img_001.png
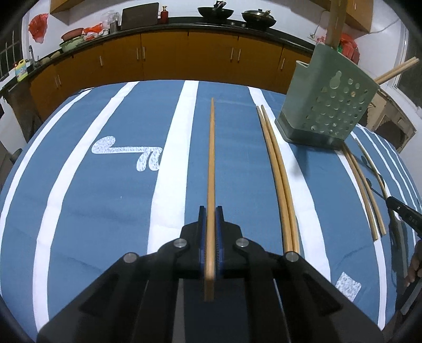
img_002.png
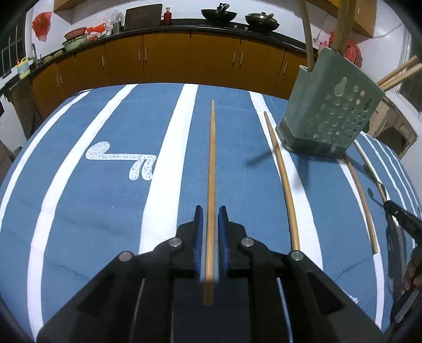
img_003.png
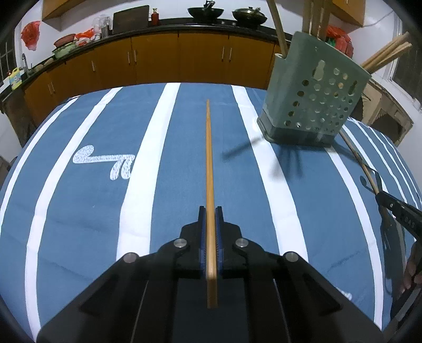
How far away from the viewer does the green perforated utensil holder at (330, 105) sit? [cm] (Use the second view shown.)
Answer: Seen from the camera, the green perforated utensil holder at (330, 105) lies at a depth of 14.0 cm.
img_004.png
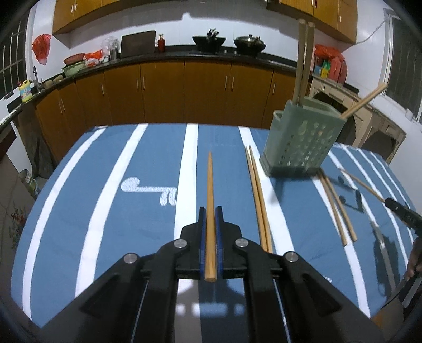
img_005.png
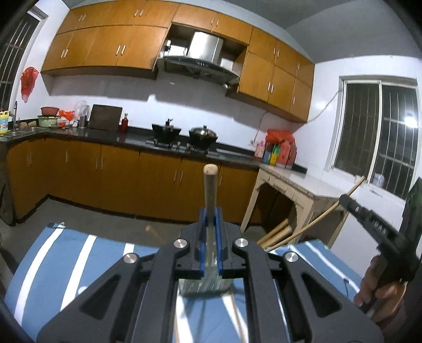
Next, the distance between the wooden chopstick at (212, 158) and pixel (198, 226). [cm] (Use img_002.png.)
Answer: The straight-line distance between the wooden chopstick at (212, 158) and pixel (198, 226) is 9.1 cm.
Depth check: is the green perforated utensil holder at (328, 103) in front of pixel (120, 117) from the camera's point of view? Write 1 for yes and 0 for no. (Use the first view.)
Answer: 1
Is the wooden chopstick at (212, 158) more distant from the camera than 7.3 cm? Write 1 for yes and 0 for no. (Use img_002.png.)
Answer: 1
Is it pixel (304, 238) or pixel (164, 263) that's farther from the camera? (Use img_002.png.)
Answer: Measured from the camera, the farther of pixel (304, 238) and pixel (164, 263) is pixel (304, 238).
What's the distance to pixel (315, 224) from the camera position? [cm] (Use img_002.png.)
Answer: By my estimate, pixel (315, 224) is 13.4 cm from the camera.
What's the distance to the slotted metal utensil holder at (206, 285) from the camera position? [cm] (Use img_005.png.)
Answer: Relative to the camera, the slotted metal utensil holder at (206, 285) sits at a depth of 31.5 cm.
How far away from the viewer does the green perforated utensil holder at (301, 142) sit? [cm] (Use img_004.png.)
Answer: The z-distance from the camera to the green perforated utensil holder at (301, 142) is 23.8 cm.
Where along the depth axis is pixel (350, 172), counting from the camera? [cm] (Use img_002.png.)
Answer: The distance from the camera to pixel (350, 172) is 19.5 cm.
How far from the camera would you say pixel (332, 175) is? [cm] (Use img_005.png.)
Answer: Pixel (332, 175) sits 148.6 cm from the camera.
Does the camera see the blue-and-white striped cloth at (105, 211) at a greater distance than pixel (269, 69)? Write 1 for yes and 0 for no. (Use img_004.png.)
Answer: 0
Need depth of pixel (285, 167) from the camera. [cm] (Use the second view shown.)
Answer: Looking through the camera, pixel (285, 167) is about 18.0 cm away.
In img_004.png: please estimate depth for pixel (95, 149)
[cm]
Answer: Along the camera's viewing axis, pixel (95, 149) is 31.0 cm out.
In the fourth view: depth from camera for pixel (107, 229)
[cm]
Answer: Pixel (107, 229) has a depth from the camera of 18.4 cm.
